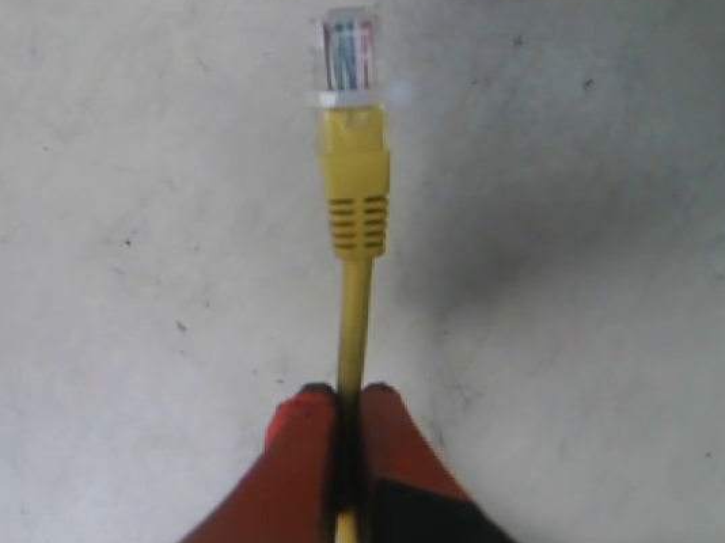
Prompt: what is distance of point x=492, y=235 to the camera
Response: roughly 0.156 m

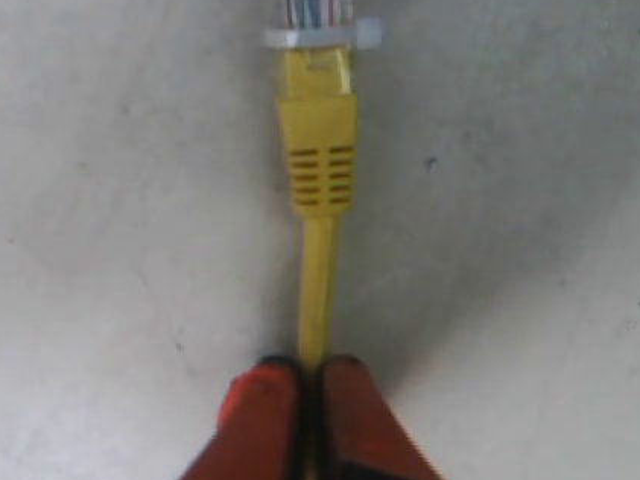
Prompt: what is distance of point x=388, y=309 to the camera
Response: roughly 0.129 m

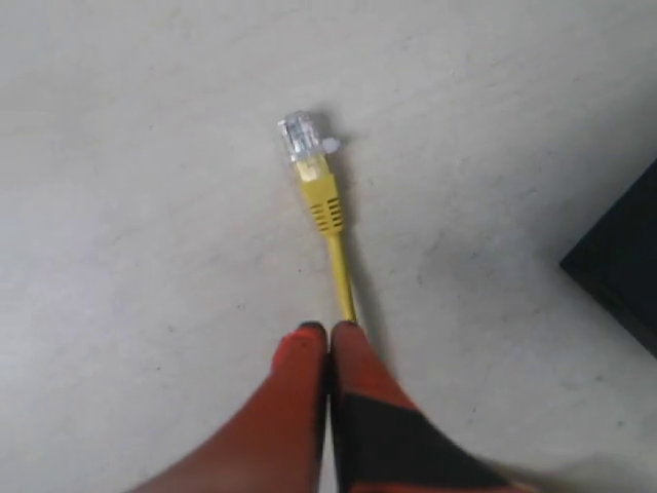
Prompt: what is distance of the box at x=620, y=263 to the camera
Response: roughly 0.163 m

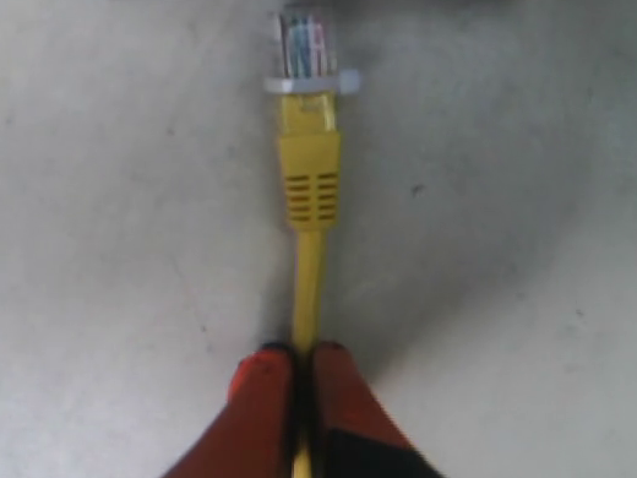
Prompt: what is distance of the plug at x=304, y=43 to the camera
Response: roughly 0.101 m

